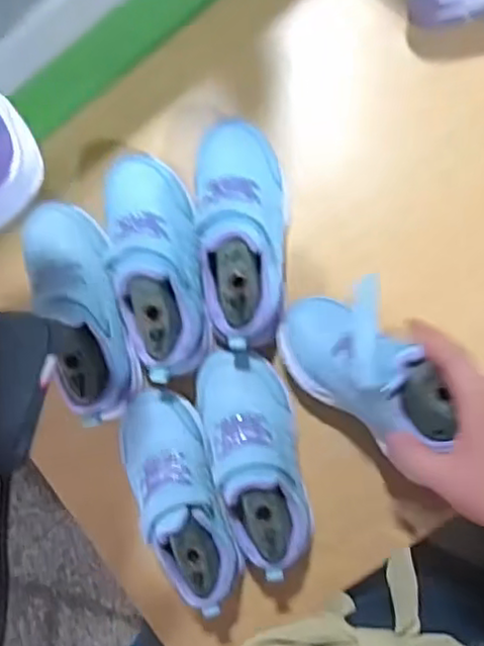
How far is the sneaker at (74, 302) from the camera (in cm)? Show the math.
Edge pixels: (51, 201), (108, 422)
Actual span across the view ≈ 18.4 cm
Span in pixels = √((108 - 51)² + (422 - 201)²) = 228 px
Focal length ≈ 690 px
Depth = focal length · actual span / span in pixels = 690 · 18.4 / 228 = 55.7 cm
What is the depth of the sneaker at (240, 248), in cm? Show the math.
Edge pixels: (240, 120), (240, 349)
Actual span across the view ≈ 18.2 cm
Span in pixels = 349 - 120 = 229 px
Depth = focal length · actual span / span in pixels = 690 · 18.2 / 229 = 54.8 cm
